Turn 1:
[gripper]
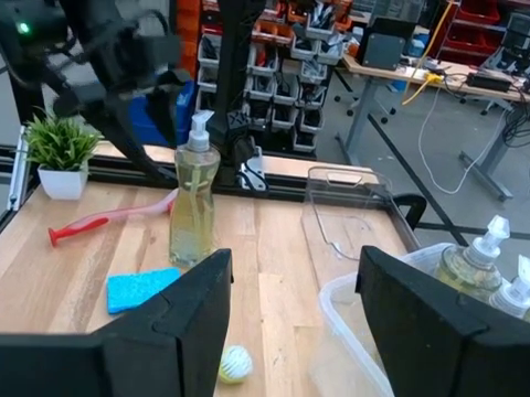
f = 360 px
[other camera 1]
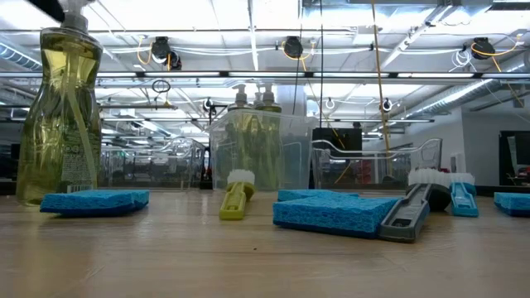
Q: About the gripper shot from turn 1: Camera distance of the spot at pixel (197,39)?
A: 246 cm.
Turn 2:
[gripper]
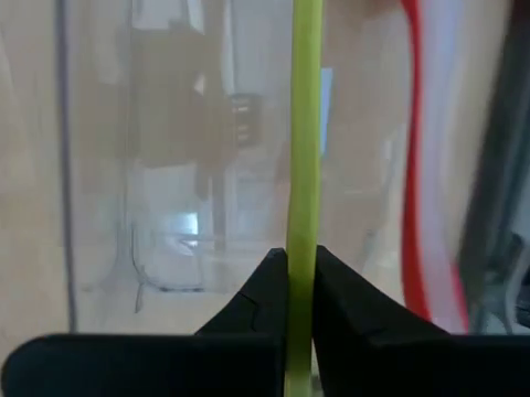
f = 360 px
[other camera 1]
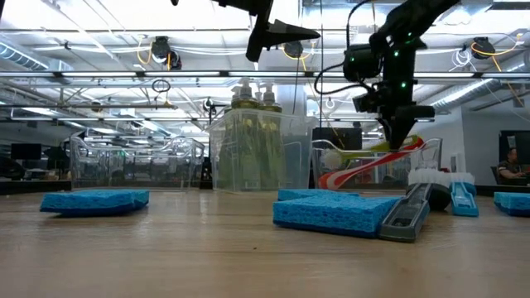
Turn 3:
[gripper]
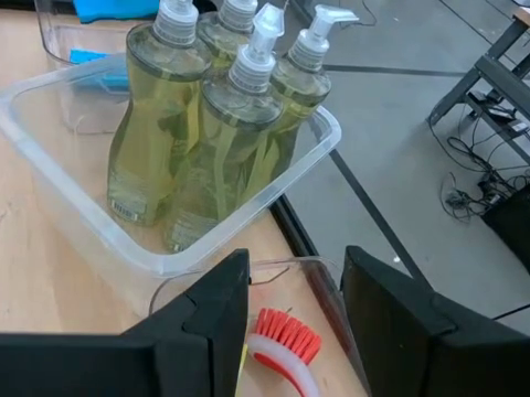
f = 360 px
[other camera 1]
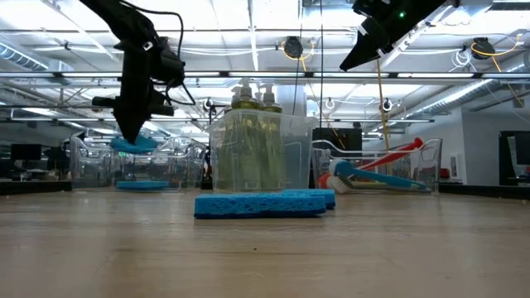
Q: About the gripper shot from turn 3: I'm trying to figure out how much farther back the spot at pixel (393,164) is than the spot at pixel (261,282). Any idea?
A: 178 cm.
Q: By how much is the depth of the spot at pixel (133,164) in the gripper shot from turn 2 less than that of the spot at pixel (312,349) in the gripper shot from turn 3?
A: 15 cm.
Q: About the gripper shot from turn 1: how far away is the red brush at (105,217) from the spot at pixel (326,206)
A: 44 cm.
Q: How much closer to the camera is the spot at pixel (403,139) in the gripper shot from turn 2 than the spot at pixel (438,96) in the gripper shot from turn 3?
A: 278 cm.
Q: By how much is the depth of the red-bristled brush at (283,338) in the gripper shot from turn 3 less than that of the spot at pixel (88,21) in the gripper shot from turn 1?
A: 5 cm.
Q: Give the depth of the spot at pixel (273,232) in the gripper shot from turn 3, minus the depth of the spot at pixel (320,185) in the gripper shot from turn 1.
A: -37 cm.
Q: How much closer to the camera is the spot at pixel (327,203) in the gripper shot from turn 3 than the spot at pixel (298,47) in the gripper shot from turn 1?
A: 39 cm.
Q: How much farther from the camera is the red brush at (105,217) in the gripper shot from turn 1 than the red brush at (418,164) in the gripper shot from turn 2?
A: 39 cm.
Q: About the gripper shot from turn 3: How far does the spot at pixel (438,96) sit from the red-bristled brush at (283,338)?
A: 318 cm.
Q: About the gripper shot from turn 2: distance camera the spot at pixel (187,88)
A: 17 cm.
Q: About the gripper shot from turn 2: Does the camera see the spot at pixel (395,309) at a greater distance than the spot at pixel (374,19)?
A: No.
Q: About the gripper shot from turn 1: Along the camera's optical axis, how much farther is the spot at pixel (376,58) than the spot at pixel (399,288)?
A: 211 cm.
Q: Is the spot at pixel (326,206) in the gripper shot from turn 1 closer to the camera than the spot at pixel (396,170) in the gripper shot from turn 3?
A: Yes.
